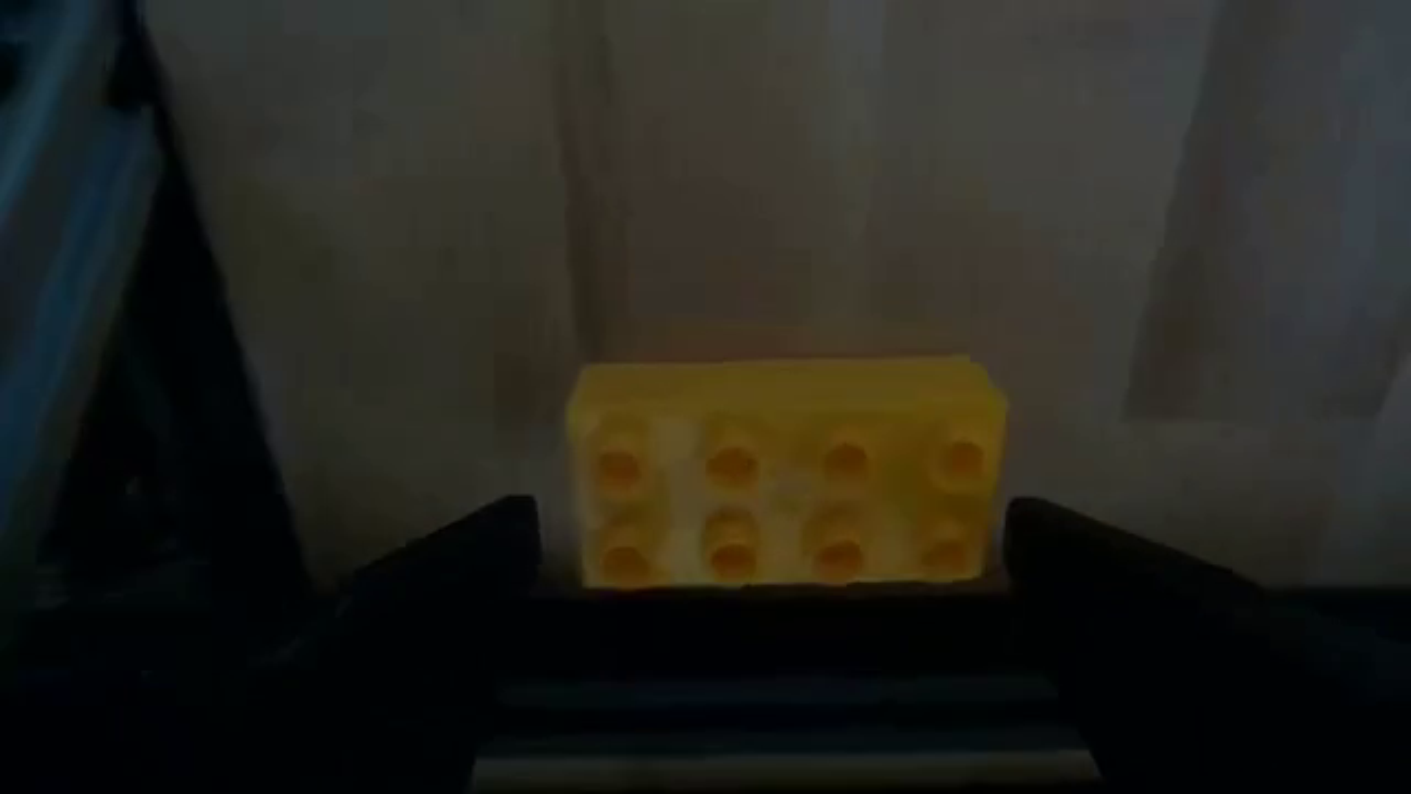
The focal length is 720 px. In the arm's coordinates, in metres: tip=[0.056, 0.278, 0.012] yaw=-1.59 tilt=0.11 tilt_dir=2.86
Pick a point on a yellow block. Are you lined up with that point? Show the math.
Yellow block: at (788, 470)
Where the gripper would land: (783, 523)
Gap right in the image: about 0.001 m
Gap up in the image: about 0.009 m
Image right, in the arm's axes = (cos(yaw), sin(yaw)) = (cos(-1.59), sin(-1.59)) = (-0.019, -1.000)
Image up, in the arm's axes = (-sin(yaw), cos(yaw)) = (1.000, -0.019)
Move = gap right * image right + gap up * image up = 0.001 * (-0.019, -1.000) + 0.009 * (1.000, -0.019) = (0.009, -0.001) m
New position = tip + move = (0.056, 0.278) + (0.009, -0.001) = (0.065, 0.277) m
Length of the move = sqrt(0.009^2 + (-0.001)^2) = 0.009 m
Lined up (within 0.02 m)? 0.009 < 0.02, so yes
